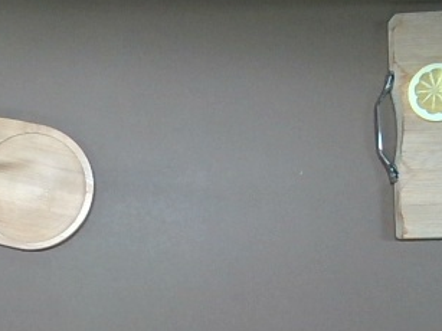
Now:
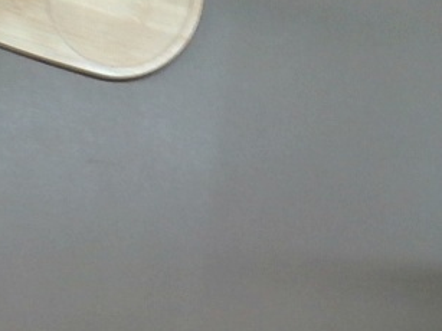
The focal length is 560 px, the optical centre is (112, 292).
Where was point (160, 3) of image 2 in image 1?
[62, 194]
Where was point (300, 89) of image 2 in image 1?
[177, 249]
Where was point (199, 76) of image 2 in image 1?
[96, 244]
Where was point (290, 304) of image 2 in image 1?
out of view
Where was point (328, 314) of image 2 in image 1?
out of view
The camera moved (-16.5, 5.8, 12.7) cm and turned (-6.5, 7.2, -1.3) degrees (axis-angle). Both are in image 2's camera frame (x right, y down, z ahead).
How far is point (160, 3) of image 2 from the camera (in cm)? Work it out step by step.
In image 1: (62, 194)
Lens distortion: small
With the camera's turn undone = (62, 194) rotated by (6.5, -7.2, 1.3) degrees = (-9, 122)
Parallax in x = -9 - 160 = -169 px
Pixels from centre = -9 - 112 = -121 px
Depth = (focal length · move right - pixels from centre · move ahead) / parallax = (560 · (-16.5) - (-121) · 12.7) / (-169) = (-9240 - (-1536.7)) / (-169) = -7703.3 / (-169) = 45.6 cm
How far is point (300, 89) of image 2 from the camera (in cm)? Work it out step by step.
In image 1: (177, 249)
Lens distortion: small
With the camera's turn undone = (177, 249) rotated by (6.5, -7.2, 1.3) degrees = (108, 185)
Parallax in x = 108 - 300 = -192 px
Pixels from centre = 108 - 112 = -4 px
Depth = (focal length · move right - pixels from centre · move ahead) / parallax = (560 · (-16.5) - (-4) · 12.7) / (-192) = (-9240 - (-50.8)) / (-192) = -9189.2 / (-192) = 47.9 cm
